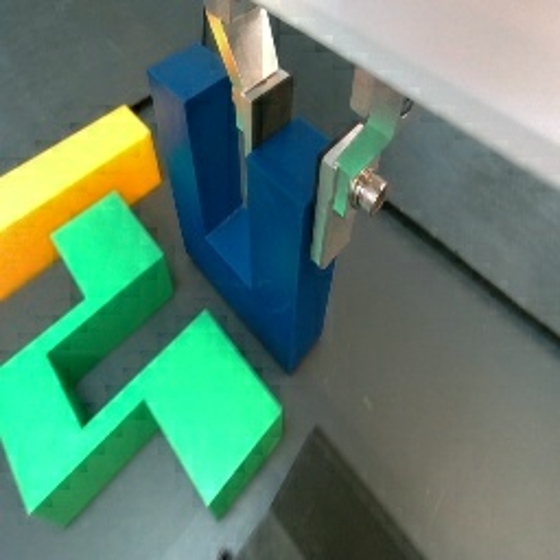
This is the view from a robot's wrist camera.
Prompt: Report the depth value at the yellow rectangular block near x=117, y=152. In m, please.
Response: 0.239

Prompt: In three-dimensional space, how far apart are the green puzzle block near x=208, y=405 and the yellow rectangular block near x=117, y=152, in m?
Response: 0.158

